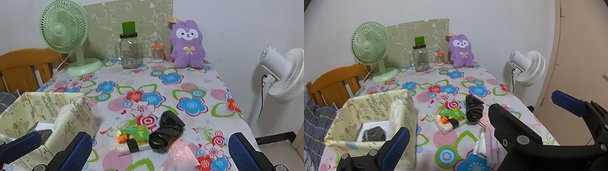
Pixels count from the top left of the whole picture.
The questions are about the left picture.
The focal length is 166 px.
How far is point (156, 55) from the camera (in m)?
0.701
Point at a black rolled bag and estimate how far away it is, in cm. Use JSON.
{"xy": [165, 133], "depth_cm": 27.4}
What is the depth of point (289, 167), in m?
0.850
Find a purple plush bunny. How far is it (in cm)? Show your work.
Location: (188, 44)
Edge pixels: (171, 46), (202, 43)
Apparent size = √((202 - 171)² + (46 - 43)²) = 31 px
Actual size ≈ 12.7 cm
Distance = focal length × actual size / apparent size = 166 × 12.7 / 31 = 68.0 cm
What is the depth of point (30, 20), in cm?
68.5
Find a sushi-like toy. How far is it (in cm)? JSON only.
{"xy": [132, 142], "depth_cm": 29.1}
